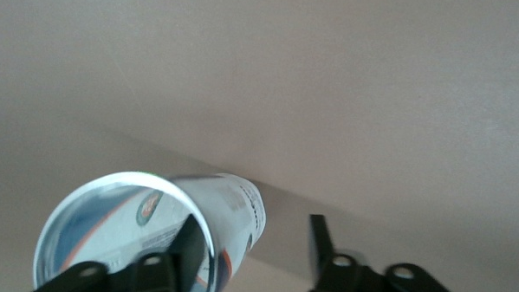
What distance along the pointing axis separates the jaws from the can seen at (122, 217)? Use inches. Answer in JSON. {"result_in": 1.1}
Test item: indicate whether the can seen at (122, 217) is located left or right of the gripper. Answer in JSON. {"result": "left"}
